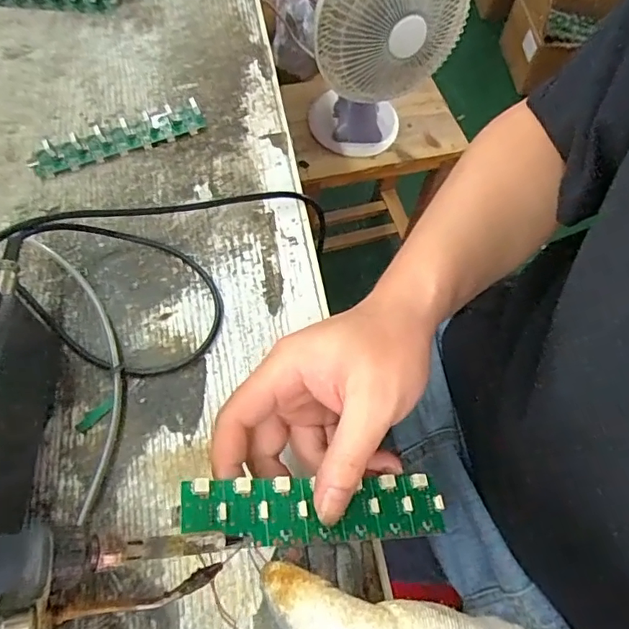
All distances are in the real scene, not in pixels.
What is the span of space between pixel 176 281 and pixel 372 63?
45.9 cm

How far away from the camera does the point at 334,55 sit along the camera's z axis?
0.641 m

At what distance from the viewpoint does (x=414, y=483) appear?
278mm

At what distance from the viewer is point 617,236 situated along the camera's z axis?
287 millimetres

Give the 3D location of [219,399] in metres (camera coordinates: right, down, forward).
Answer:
(-0.061, 0.054, 0.326)

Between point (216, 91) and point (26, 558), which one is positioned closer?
point (26, 558)

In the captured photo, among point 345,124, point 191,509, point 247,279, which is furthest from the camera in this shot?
point 345,124

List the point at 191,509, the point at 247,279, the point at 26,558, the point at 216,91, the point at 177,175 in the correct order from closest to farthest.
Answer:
the point at 26,558
the point at 191,509
the point at 247,279
the point at 177,175
the point at 216,91

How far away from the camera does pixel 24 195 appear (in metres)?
0.387

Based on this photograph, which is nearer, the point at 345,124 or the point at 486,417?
the point at 486,417

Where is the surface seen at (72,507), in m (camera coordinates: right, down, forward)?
(-0.139, 0.111, 0.290)

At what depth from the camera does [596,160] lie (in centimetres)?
31.4

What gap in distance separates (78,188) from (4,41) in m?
0.194

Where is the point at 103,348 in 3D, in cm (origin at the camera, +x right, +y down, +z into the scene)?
(-14.0, 2.3, 33.6)

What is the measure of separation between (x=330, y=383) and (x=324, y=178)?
0.624m

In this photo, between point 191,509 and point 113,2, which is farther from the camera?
point 113,2

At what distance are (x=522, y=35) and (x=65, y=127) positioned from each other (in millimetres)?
1343

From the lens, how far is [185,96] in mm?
443

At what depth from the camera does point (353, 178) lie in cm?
85.0

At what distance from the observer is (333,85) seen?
69.4 centimetres

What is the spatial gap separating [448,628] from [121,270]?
0.295 metres

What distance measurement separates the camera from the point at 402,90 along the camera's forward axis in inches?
29.02

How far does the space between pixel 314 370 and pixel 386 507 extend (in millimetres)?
85
